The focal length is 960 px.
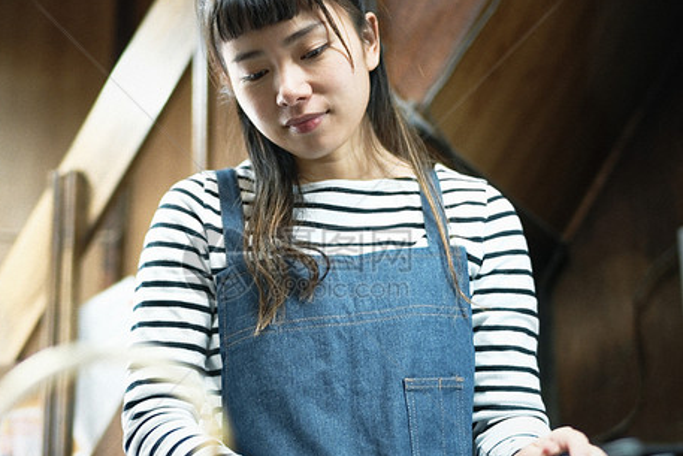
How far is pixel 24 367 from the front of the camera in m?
0.35

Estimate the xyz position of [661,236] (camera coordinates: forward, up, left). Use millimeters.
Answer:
(2316, -22, -758)

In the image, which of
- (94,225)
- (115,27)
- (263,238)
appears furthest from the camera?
(115,27)

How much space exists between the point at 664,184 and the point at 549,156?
380 millimetres

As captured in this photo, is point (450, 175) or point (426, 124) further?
point (426, 124)

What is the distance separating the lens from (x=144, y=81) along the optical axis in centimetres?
183

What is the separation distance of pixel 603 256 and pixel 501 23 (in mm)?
828

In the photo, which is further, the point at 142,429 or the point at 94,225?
the point at 94,225

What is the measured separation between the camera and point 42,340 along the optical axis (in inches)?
84.7

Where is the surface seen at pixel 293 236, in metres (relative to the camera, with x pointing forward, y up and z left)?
(1.02, -0.01, 0.05)

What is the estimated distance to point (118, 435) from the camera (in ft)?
6.24

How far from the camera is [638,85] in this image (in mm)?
2327

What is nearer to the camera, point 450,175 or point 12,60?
point 450,175

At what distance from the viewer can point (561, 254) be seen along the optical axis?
7.76 feet

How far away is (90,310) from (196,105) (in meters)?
0.71

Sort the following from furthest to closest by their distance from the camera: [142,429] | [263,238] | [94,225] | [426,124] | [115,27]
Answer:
1. [115,27]
2. [94,225]
3. [426,124]
4. [263,238]
5. [142,429]

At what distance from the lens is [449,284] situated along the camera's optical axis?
101cm

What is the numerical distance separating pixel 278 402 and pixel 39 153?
175 centimetres

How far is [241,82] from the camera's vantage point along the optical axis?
0.99 metres

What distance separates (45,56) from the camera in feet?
8.32

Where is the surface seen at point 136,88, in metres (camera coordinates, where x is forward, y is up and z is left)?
(1.91, 0.28, 0.41)

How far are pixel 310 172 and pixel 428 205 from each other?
5.6 inches

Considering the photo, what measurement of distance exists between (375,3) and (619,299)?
1.08 m
